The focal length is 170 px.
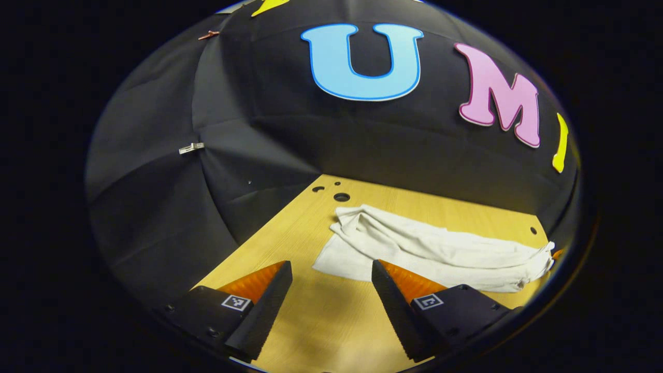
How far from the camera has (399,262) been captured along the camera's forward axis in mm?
293

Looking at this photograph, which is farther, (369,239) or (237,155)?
(237,155)

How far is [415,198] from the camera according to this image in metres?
0.524

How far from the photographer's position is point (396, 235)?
34.6 cm

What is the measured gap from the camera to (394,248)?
322 millimetres

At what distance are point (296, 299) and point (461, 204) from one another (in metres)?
0.608

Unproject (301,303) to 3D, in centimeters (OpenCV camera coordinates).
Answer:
(-5.5, 23.4, 23.2)

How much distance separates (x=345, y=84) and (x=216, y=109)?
1.505ft

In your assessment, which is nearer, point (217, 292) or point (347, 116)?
point (217, 292)

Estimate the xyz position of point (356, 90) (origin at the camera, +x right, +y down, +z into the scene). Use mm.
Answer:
(65, -295, 361)

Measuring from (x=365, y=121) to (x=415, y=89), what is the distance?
0.588 ft

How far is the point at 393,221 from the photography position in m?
0.355

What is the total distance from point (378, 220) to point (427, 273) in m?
0.181

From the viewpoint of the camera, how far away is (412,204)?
1.621ft

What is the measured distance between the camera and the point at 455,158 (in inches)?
15.25

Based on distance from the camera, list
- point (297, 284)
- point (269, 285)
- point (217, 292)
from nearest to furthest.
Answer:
point (217, 292) < point (269, 285) < point (297, 284)

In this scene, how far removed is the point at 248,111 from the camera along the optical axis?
0.492 m

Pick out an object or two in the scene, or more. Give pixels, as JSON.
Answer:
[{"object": "wooden table", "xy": [321, 316]}]
